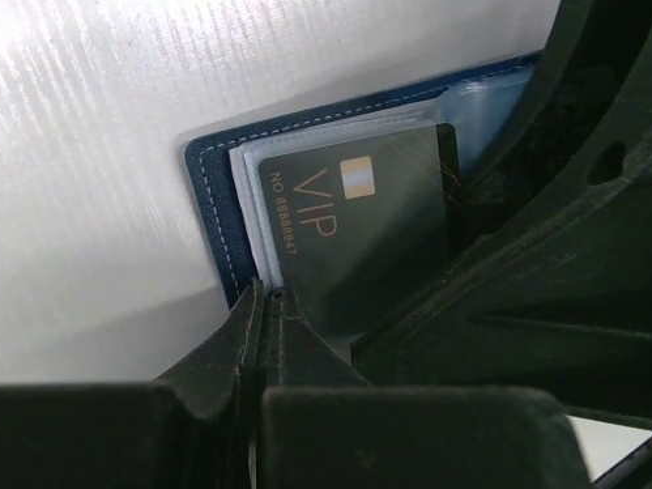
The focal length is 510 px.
Along the viewing direction, how far away is the single card holder at (205, 194)?
Answer:
13.8 cm
Along the viewing direction, how far away is the surface at (586, 156)?
Answer:
10.7 cm
Along the viewing direction, how far away is the surface at (205, 132)?
Answer:
13.6 cm
